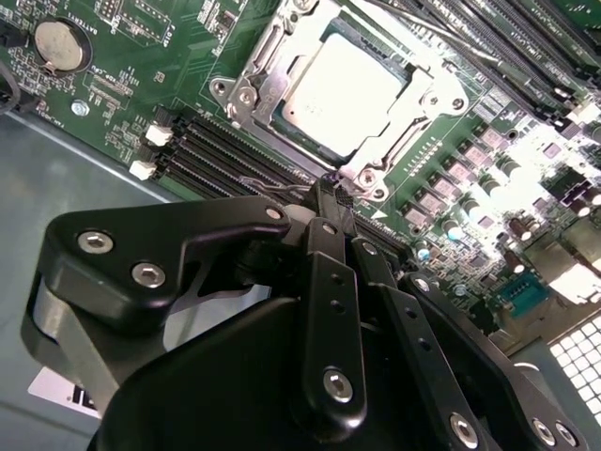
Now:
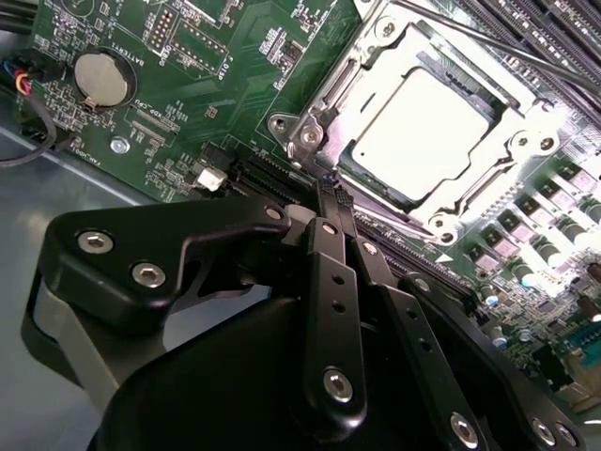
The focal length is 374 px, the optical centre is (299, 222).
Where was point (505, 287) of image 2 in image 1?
[437, 242]
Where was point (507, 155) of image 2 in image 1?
[423, 114]
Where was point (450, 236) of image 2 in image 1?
[382, 192]
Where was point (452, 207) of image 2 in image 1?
[379, 163]
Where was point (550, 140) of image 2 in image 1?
[461, 101]
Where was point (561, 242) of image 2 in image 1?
[481, 197]
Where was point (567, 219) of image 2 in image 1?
[486, 176]
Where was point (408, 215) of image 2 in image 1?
[339, 171]
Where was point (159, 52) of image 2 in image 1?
[109, 21]
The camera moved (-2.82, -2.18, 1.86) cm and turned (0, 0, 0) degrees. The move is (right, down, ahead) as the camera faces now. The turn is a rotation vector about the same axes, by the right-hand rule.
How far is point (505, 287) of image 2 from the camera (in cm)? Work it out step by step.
Match in image 1: (437, 242)
Lens distortion: small
Without the rotation = (437, 242) rotated by (0, 0, 0) degrees = (437, 242)
Parallax in x = 437 - 505 = -68 px
Pixels from centre = 437 - 299 = 138 px
Depth = (focal length × move right - pixels from centre × move ahead) / parallax = (374 × (-2.82) - 138 × 1.86) / (-68) = (-1054.68 - 256.68) / (-68) = -1311.36 / (-68) = 19.3 cm
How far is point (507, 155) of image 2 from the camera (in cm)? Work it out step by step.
Match in image 1: (423, 114)
Lens distortion: small
Without the rotation = (423, 114) rotated by (0, 0, 0) degrees = (423, 114)
Parallax in x = 423 - 507 = -84 px
Pixels from centre = 423 - 299 = 124 px
Depth = (focal length × move right - pixels from centre × move ahead) / parallax = (374 × (-2.82) - 124 × 1.86) / (-84) = (-1054.68 - 230.64) / (-84) = -1285.32 / (-84) = 15.3 cm
